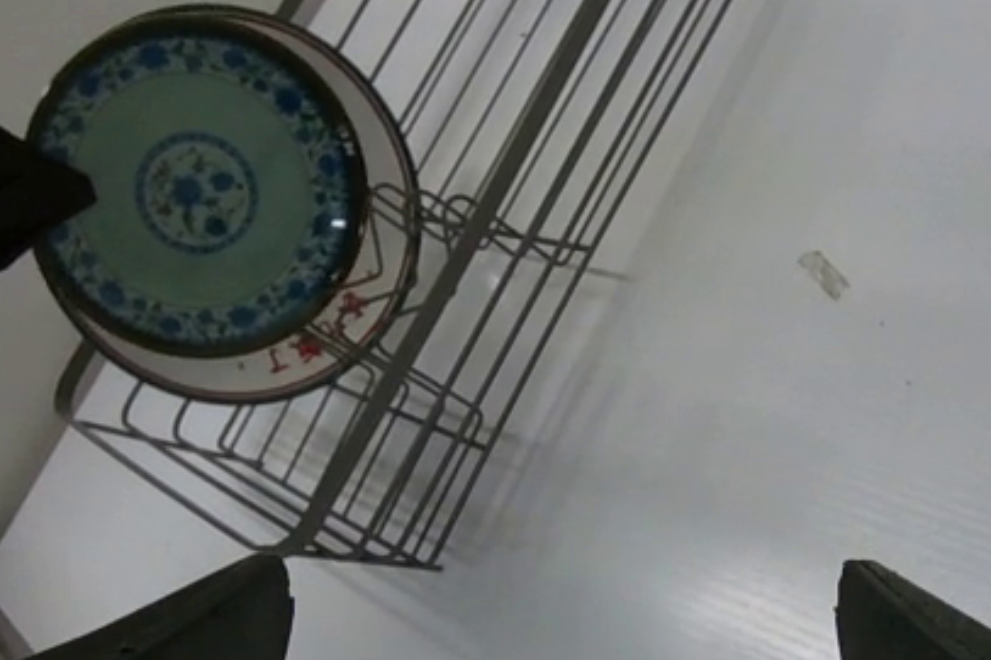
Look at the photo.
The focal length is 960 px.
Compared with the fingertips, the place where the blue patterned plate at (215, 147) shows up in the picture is higher.
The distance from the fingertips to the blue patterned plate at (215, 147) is 14 inches.
